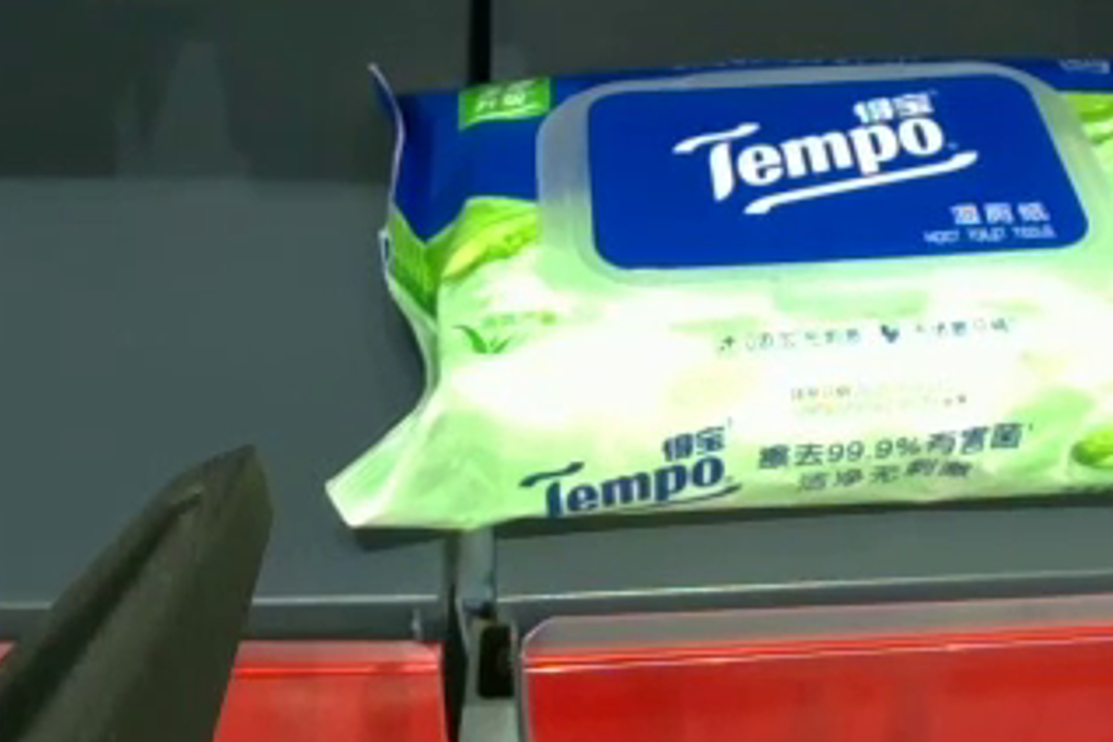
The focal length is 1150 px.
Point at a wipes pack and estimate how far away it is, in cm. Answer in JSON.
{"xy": [785, 285], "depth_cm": 21.8}
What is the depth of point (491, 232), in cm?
23.2
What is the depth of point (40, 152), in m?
0.30
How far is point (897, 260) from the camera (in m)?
0.22
